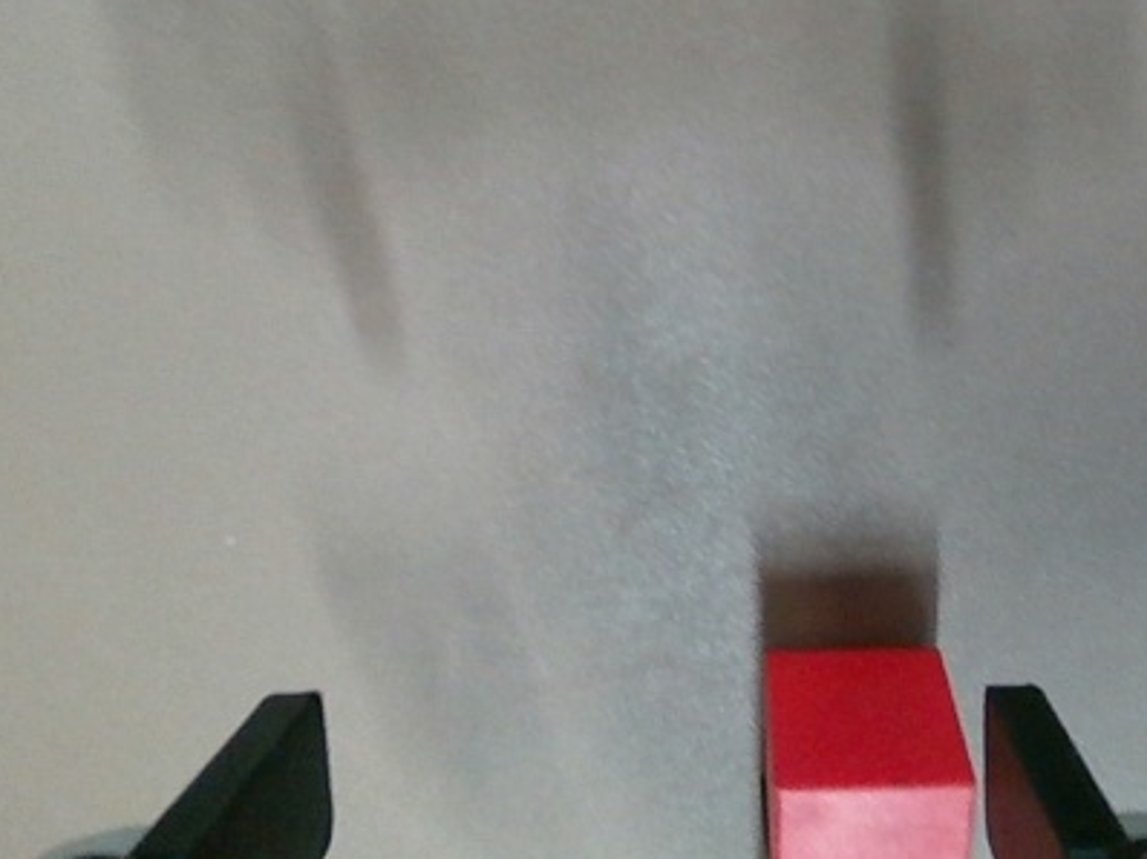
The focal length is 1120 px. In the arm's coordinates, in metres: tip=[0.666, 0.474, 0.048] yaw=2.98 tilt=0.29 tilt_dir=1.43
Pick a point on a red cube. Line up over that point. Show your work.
Red cube: pixel (866, 771)
Spot straight below the gripper: (666, 519)
Error right in the image: about 0.035 m
Error up in the image: about -0.028 m
Image right, in the arm's axes = (cos(yaw), sin(yaw)) = (cos(2.98), sin(2.98)) = (-0.987, 0.161)
Image up, in the arm's axes = (-sin(yaw), cos(yaw)) = (-0.161, -0.987)
Move = error right * image right + error up * image up = 0.035 * (-0.987, 0.161) + (-0.028) * (-0.161, -0.987) = (-0.030, 0.033) m
Goal = tip + move = (0.666, 0.474) + (-0.030, 0.033) = (0.636, 0.507) m
Length of the move = sqrt((-0.030)^2 + 0.033^2) = 0.045 m
Lined up before moving (within 0.02 m)? 0.045 >= 0.02, so no
